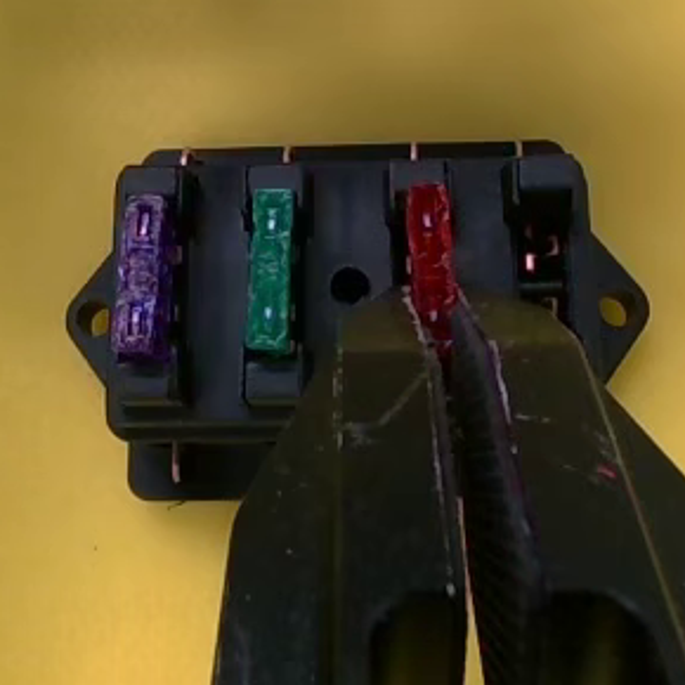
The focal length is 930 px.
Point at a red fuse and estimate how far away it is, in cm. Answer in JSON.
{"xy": [428, 209], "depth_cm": 11.3}
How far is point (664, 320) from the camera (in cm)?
13.5
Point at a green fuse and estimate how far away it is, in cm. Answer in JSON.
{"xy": [270, 263], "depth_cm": 12.2}
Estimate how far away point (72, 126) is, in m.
0.15
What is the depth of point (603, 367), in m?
0.13
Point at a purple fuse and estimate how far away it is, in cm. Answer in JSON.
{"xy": [145, 258], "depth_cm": 12.0}
